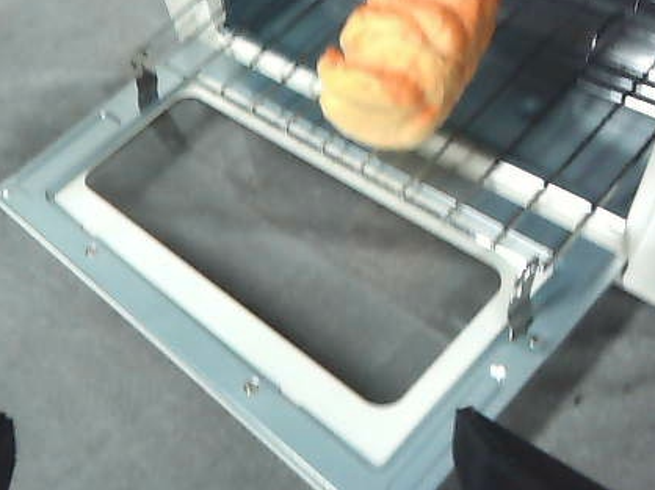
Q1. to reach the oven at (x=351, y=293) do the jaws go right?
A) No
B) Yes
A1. B)

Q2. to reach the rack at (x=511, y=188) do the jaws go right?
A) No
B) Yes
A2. B)

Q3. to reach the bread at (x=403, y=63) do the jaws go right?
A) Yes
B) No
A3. A)

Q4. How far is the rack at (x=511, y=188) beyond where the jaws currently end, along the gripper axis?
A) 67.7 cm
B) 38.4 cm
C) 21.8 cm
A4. C)

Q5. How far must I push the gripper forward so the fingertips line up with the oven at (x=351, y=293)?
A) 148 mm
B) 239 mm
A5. B)

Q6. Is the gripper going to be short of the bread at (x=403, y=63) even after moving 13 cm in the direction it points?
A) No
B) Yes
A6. B)

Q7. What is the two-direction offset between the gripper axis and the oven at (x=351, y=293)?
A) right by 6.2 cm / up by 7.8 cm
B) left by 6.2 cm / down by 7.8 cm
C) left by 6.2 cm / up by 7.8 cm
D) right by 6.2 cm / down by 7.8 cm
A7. D)

